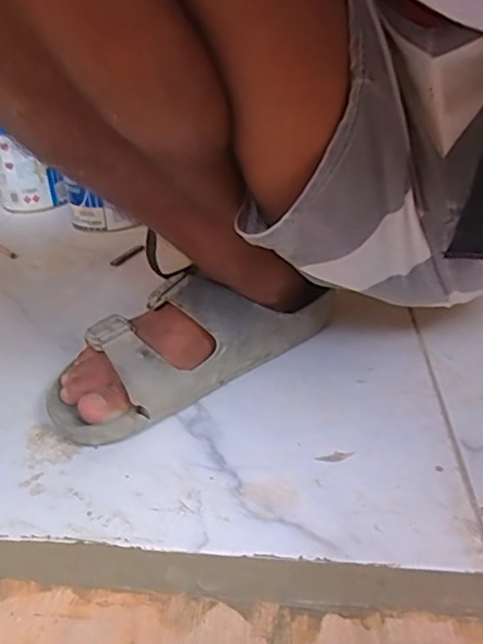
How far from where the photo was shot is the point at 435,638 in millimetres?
289

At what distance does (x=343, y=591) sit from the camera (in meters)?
0.30

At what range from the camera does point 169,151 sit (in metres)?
0.28

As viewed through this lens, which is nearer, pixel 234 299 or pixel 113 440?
pixel 113 440

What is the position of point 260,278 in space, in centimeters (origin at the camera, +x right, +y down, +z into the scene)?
(1.2, -2.9, 43.6)

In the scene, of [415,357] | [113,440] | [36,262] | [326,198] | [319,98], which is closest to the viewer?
[319,98]

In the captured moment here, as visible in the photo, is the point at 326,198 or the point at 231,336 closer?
the point at 326,198

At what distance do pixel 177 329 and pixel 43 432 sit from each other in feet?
0.41

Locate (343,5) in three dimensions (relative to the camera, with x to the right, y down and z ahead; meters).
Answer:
(0.041, -0.132, 0.285)

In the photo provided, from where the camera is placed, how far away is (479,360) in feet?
1.54

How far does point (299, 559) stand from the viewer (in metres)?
0.30

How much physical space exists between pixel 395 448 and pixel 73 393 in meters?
0.23

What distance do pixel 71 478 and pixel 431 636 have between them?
0.759ft

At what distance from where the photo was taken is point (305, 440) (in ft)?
1.28

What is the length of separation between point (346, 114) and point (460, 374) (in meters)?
0.23

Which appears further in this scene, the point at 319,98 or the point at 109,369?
the point at 109,369

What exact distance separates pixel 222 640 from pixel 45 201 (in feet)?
2.36

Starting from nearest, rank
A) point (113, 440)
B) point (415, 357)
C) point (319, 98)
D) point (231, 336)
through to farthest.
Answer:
point (319, 98)
point (113, 440)
point (231, 336)
point (415, 357)

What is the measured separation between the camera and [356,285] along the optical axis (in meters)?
0.42

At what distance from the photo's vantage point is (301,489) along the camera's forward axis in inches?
13.76

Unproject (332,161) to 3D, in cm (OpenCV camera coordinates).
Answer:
(4.3, -7.7, 31.6)

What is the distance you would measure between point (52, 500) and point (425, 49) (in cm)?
31.2

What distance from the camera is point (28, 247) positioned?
72.4 centimetres
